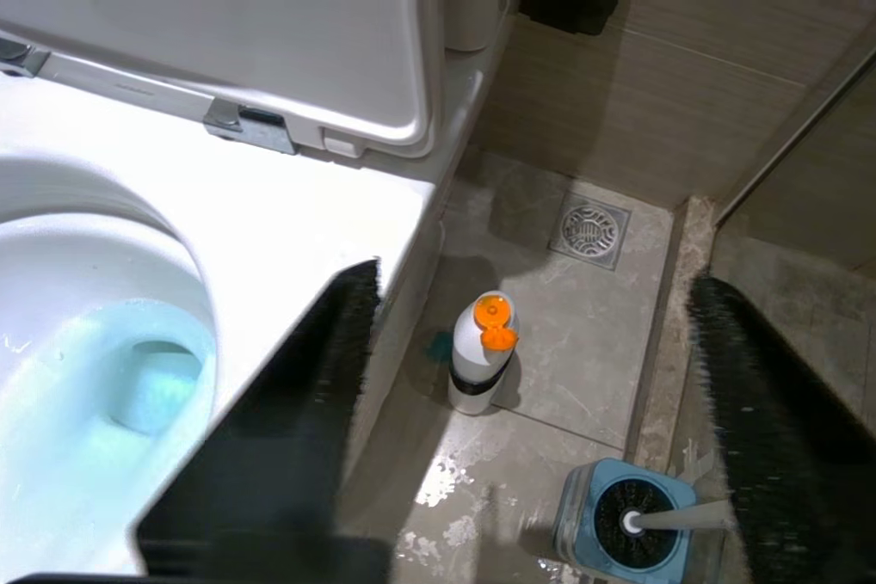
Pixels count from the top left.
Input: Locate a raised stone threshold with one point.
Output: <661, 362>
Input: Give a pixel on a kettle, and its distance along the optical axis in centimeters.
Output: not found
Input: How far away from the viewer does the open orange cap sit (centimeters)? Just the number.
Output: 47.4
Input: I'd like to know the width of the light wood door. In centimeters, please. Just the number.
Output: no light wood door visible
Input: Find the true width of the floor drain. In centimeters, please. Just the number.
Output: 10.0
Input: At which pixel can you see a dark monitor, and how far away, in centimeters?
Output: no dark monitor in this image
